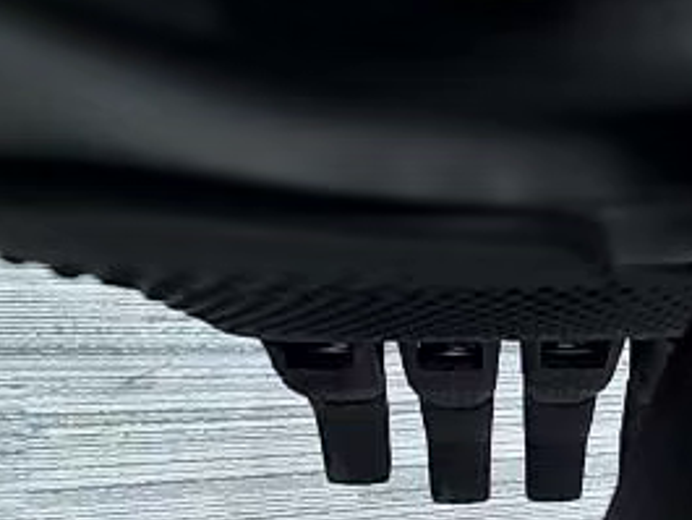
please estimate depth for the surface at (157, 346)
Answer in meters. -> approx. 0.665 meters
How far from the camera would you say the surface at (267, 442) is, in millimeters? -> approx. 644 millimeters
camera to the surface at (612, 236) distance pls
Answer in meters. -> approx. 0.062 meters
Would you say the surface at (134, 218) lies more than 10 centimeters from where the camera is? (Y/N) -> N
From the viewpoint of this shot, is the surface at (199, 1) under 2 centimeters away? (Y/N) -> N
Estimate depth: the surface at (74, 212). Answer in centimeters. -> approx. 6.9 centimeters
